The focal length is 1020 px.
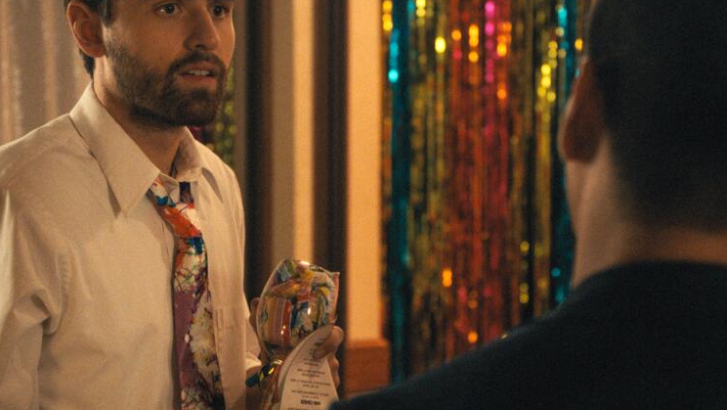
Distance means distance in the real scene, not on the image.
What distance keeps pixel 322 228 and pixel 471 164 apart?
513 millimetres

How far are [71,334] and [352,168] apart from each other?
5.31ft

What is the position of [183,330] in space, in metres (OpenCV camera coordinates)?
(-0.26, 0.18, 1.45)

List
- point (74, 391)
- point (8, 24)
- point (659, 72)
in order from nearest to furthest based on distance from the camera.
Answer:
point (659, 72) < point (74, 391) < point (8, 24)

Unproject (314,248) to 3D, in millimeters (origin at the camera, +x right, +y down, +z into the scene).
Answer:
(-142, 124, 2934)

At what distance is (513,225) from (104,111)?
6.22 ft

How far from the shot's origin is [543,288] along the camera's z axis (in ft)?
10.6

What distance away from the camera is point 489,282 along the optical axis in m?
3.15

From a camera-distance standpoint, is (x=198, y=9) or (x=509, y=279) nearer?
(x=198, y=9)

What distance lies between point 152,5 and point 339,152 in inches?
55.8

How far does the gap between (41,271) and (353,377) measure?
1696 mm

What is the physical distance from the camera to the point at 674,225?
0.59 metres

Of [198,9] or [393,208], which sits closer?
[198,9]

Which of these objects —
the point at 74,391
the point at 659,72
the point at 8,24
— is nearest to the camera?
the point at 659,72

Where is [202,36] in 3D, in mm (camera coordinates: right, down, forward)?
(-242, -253, 1527)

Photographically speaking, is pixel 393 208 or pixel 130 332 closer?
pixel 130 332

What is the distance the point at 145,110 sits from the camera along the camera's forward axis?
59.3 inches

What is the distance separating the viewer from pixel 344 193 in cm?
291

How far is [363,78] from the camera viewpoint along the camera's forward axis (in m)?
2.91

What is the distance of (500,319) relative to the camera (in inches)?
125

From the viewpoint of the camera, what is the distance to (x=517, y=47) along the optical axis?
3151mm

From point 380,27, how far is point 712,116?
242cm

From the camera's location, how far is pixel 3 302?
50.3 inches
